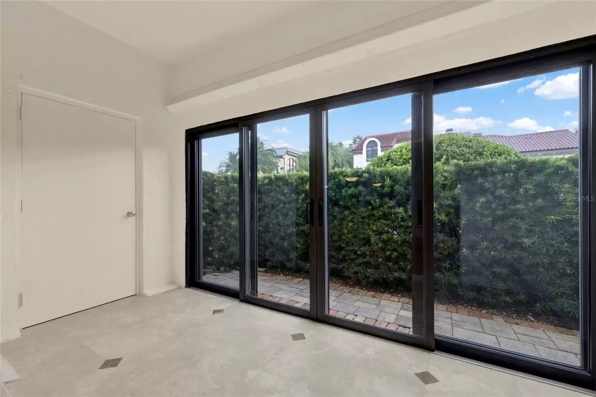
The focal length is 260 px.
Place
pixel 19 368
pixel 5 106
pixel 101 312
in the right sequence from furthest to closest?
pixel 101 312 > pixel 5 106 > pixel 19 368

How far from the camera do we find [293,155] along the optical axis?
264 cm

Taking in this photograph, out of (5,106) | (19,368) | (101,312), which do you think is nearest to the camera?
(19,368)

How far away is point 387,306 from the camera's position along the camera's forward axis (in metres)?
2.19

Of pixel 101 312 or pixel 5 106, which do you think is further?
pixel 101 312

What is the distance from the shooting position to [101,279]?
2.77m

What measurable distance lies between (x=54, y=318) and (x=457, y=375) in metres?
3.36

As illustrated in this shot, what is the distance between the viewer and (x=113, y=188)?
2.87 metres

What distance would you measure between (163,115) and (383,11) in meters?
2.73

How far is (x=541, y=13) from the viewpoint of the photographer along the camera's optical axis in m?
1.57

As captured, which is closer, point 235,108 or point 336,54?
point 336,54

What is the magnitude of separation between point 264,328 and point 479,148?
7.30 feet

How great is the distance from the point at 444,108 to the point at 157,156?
123 inches

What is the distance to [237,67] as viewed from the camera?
262 cm

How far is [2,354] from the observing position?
1856 millimetres

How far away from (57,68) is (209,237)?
2.21 m

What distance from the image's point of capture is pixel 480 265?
1.88 m

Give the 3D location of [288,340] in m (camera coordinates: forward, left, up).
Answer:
(2.07, 0.08, -1.13)

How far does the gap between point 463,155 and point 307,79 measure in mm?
1455

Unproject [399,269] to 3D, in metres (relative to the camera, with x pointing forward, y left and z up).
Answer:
(2.13, -0.83, -0.58)

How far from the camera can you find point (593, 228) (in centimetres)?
156

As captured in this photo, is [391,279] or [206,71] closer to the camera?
[391,279]

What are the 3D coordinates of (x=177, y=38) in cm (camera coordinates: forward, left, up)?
(266, 123, 164)
